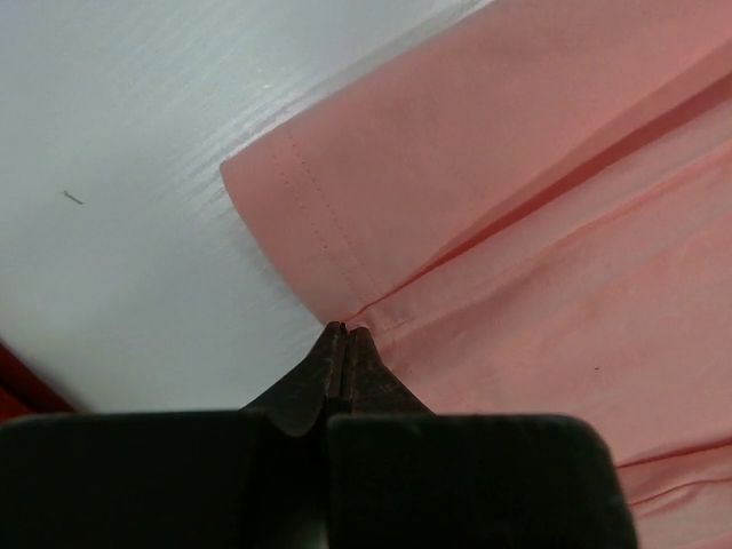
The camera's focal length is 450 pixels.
Looking at this photo, what's the depth of the spot at pixel column 550, row 232?
Answer:
14.7 cm
Is the spot at pixel column 184, row 25 at less than 20 cm from the camera?
Answer:
yep
distance from camera to the spot at pixel column 602, row 353?
Answer:
16.9 cm
Tell me the distance from the camera to the spot at pixel column 357, row 24.
Answer:
12.2 cm
